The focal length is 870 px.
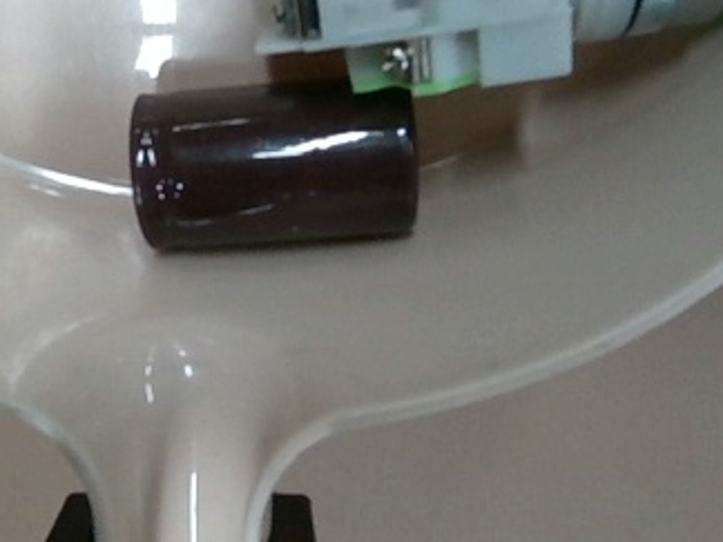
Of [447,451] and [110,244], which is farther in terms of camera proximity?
[447,451]

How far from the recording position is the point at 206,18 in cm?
16.4

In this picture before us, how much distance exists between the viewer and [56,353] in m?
0.141

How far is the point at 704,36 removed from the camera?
15.7cm

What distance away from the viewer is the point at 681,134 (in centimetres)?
15.1

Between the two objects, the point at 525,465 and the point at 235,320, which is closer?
the point at 235,320

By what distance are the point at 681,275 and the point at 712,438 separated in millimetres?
302

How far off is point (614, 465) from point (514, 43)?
30.8 centimetres

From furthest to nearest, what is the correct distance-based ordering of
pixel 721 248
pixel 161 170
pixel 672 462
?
pixel 672 462 → pixel 161 170 → pixel 721 248

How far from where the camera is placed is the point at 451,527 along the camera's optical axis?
1.442 feet

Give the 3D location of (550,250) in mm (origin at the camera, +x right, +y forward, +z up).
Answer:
(31, 152, 4)

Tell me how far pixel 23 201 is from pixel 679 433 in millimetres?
334

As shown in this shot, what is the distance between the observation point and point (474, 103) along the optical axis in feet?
0.560

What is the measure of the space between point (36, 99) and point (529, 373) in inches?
4.16

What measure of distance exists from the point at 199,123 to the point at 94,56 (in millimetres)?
27

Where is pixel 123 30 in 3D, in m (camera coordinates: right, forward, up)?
(-0.046, 0.163, 0.047)

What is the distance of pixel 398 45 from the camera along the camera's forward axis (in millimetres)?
158

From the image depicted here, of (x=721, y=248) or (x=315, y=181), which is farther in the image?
(x=315, y=181)

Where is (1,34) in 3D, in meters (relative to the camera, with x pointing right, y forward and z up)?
(-0.070, 0.159, 0.046)

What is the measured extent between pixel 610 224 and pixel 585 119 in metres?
0.025

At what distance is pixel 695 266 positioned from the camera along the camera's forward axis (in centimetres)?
13.6

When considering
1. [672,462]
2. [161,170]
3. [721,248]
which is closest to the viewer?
[721,248]

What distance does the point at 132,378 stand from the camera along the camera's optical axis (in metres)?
0.141
